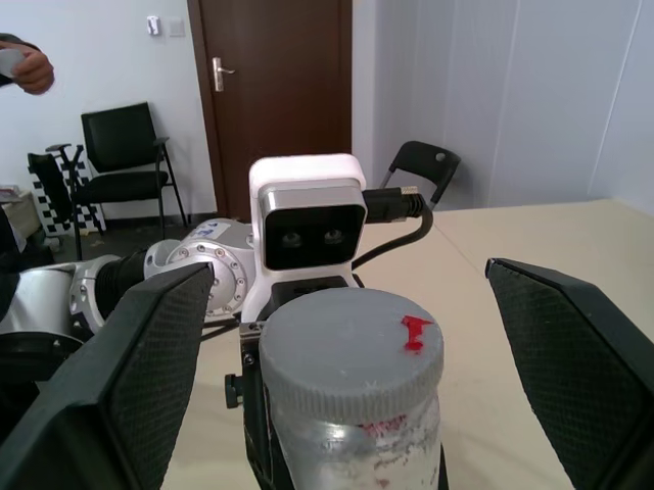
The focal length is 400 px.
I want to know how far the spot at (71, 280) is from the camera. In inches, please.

11.0 inches or so.

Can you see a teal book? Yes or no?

No

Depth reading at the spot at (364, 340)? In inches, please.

I'd say 3.5 inches.

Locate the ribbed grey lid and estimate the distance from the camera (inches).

(352, 353), 3.4 inches

